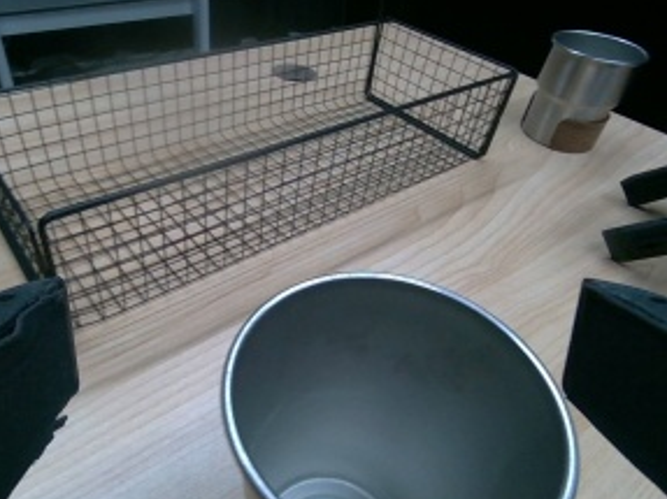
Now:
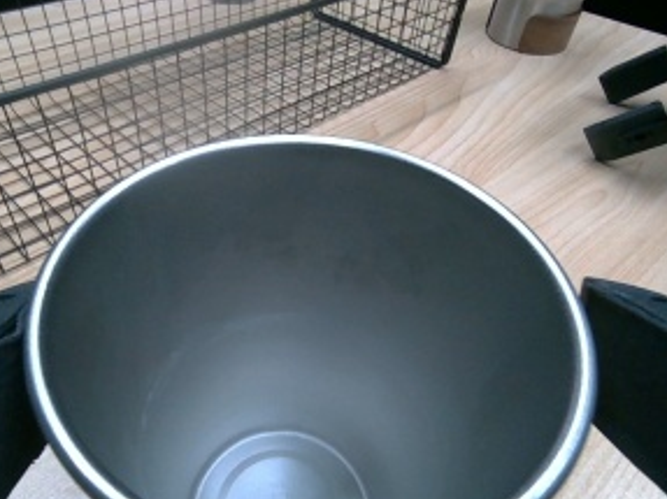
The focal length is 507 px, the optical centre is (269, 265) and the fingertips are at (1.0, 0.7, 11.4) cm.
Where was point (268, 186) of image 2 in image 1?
[358, 307]
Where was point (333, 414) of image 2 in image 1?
[378, 470]
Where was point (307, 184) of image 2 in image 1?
[385, 306]
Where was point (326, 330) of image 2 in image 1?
[383, 408]
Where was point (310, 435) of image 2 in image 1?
[356, 485]
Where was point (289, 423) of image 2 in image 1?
[341, 473]
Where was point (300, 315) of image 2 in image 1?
[365, 395]
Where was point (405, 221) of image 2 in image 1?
[452, 339]
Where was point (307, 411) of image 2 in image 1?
[357, 465]
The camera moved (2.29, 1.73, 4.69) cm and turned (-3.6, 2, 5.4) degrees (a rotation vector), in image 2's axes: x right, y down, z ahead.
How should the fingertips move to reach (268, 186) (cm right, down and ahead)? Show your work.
Match in image 1: (358, 307)
Lens distortion: small
Corrected for the turn = (358, 307) rotated by (3.6, -2, -5.4) degrees = (342, 267)
Shift in y = 267 − 186 = 81 px
Pixels from centre = 267 − 265 = 2 px
Depth = (focal length × move down − pixels from centre × move ahead) ÷ shift = (507 × 1.73 − 2 × 4.69) ÷ 81 = (877.11 − 9.38) ÷ 81 = 867.73 ÷ 81 = 10.7 cm
Right of the camera = (x − centre x) × depth ÷ focal length = (268 − 269) × 10.7 ÷ 507 = 0.0 cm
Down from the camera = (y − centre y) × depth ÷ focal length = (186 − 265) × 10.7 ÷ 507 = -1.7 cm
From the fingertips = (right, down, depth) − fingertips = (0.0, -1.7, 10.7) − (1.0, 0.7, 11.4) = (-1.0, -2.4, -0.7) cm
Between the fingers? no
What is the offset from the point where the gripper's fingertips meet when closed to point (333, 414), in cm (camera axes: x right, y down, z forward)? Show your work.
Match in image 1: (378, 470)
Lens distortion: small
Corrected for the turn = (378, 470) rotated by (3.6, -2, -5.4) degrees = (374, 423)
Shift in x = 374 − 333 = 41 px
Pixels from centre = 374 − 269 = 105 px
Depth = (focal length × move right − pixels from centre × move ahead) ÷ shift = (507 × 2.29 − 105 × 4.69) ÷ 41 = (1161.03 − 492.45) ÷ 41 = 668.58 ÷ 41 = 16.3 cm
Right of the camera = (x − centre x) × depth ÷ focal length = (333 − 269) × 16.3 ÷ 507 = 2.1 cm
Down from the camera = (y − centre y) × depth ÷ focal length = (414 − 265) × 16.3 ÷ 507 = 4.8 cm
From the fingertips = (right, down, depth) − fingertips = (2.1, 4.8, 16.3) − (1.0, 0.7, 11.4) = (1.1, 4.1, 4.9) cm
Between the fingers? no
